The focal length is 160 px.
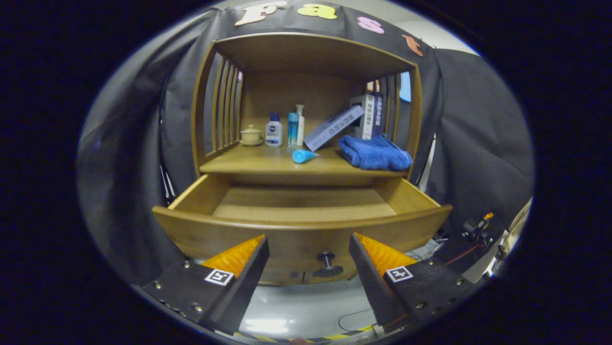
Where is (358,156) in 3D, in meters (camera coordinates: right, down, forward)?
(0.116, -0.060, 0.362)

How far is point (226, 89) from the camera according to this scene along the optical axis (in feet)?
1.27

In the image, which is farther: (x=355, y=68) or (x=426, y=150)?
(x=426, y=150)

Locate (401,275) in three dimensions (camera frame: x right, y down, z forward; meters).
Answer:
(0.052, 0.063, 0.061)

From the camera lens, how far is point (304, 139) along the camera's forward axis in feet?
1.89

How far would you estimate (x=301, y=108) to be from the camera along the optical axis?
540mm

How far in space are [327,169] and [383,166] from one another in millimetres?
144

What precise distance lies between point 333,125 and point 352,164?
0.615 ft

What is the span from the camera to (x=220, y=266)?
3.09 inches

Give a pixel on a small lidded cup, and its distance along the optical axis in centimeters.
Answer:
(250,135), 50.7 centimeters

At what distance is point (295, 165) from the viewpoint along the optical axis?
0.36m

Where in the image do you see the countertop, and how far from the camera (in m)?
(272, 165), 0.346 m

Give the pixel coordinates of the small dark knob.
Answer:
[327,261]

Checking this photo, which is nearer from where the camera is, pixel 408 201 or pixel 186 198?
pixel 186 198

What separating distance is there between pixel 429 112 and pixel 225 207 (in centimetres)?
114.5

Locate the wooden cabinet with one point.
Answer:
[306, 52]

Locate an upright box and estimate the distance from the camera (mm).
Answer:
[368, 115], 470 mm

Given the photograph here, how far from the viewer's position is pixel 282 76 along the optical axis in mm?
502

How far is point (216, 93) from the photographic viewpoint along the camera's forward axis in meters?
0.30

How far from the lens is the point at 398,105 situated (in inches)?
15.17

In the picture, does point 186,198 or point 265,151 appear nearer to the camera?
point 186,198

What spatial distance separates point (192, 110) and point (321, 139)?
0.39m

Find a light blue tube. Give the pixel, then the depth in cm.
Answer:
(303, 155), 35.8 cm
